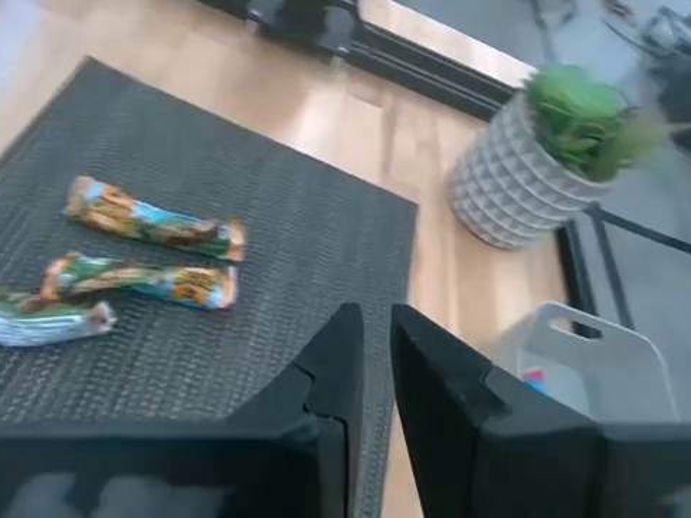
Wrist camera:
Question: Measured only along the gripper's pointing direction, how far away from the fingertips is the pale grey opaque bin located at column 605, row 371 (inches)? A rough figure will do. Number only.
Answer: 11

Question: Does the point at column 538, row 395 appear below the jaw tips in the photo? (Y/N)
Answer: Y

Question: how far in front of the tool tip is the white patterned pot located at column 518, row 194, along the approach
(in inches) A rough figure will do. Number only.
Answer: 14

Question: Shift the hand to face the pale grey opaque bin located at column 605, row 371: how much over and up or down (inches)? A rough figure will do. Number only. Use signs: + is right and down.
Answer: [10, 8]

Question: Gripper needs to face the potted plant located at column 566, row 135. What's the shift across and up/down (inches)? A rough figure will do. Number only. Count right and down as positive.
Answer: [8, 0]

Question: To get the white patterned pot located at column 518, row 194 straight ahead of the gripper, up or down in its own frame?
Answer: down

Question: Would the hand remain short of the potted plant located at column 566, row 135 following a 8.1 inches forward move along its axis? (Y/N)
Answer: Y

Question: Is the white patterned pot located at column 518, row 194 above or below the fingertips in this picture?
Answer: above

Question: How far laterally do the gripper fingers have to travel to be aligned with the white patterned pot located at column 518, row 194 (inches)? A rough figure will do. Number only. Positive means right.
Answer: 7

